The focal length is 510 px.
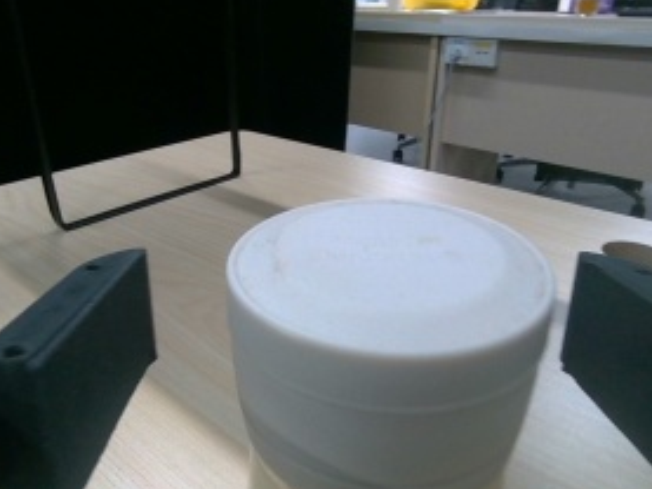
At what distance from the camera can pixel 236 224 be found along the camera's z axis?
0.377 metres

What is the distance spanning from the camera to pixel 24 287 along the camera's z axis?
0.298m

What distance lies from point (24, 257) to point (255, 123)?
1384 millimetres

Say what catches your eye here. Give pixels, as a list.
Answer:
- lid (389, 276)

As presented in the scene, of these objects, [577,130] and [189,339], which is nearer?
[189,339]

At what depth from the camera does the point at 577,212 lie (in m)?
0.401

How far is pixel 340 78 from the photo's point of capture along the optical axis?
1.735 meters

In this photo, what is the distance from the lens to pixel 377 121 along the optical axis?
1.925 m

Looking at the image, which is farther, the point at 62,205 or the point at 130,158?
the point at 130,158

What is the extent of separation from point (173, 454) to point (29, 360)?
5.78 inches

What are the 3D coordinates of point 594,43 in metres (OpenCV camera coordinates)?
(0.713, -0.536, 1.370)

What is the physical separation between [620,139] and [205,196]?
1.350 meters

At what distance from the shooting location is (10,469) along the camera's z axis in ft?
0.210

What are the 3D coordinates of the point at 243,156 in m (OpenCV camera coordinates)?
(-0.087, -0.094, 0.539)

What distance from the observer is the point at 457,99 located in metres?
1.680

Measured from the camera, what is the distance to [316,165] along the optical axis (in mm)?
509

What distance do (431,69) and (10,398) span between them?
5.880 ft

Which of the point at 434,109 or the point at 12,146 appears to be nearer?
the point at 12,146
